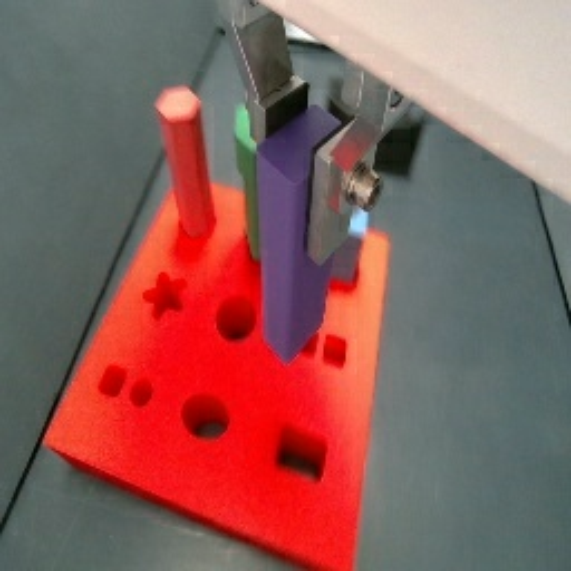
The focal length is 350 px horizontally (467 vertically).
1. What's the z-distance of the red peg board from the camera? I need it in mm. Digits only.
270
